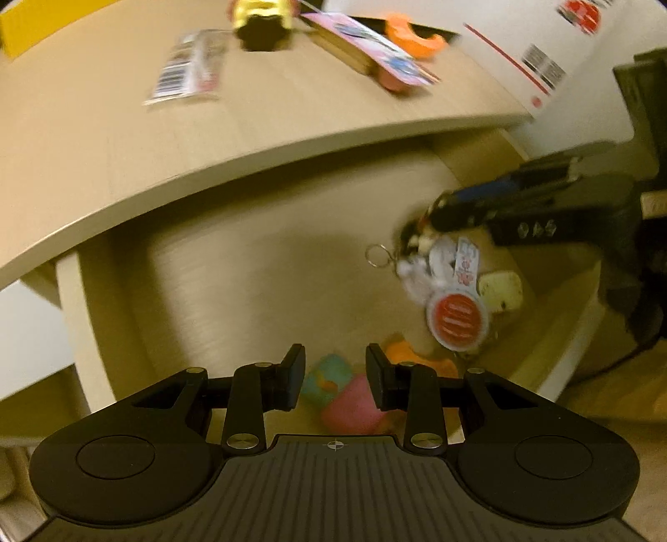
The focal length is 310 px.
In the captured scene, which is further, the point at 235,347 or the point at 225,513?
the point at 235,347

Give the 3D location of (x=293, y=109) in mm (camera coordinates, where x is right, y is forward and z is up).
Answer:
(-23, 147, 92)

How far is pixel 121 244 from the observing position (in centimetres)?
20.5

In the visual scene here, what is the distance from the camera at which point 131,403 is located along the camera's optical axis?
65 millimetres

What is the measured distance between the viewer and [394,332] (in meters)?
0.24

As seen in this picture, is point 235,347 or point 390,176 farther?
point 390,176

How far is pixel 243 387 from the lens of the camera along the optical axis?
0.276ft

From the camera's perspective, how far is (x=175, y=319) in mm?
202

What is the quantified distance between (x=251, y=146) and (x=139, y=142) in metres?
0.06

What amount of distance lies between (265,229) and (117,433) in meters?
0.21

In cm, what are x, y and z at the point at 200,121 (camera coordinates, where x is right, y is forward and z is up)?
(-6.6, 12.7, 7.8)

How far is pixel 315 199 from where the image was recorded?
27.3 centimetres

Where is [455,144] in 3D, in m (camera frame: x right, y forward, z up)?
(0.139, 0.316, 0.157)

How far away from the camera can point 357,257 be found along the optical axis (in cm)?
26.1

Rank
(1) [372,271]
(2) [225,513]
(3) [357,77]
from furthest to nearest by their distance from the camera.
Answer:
1. (1) [372,271]
2. (3) [357,77]
3. (2) [225,513]

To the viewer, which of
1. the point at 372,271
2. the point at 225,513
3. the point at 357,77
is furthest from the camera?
the point at 372,271

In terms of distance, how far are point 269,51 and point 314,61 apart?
0.03 m

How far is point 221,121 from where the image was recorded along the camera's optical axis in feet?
0.43

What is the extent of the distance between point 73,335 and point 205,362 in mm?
111

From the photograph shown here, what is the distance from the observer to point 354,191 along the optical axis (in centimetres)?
28.8

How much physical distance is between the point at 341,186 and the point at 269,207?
0.240 ft

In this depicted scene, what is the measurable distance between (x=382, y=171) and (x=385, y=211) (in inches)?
2.04
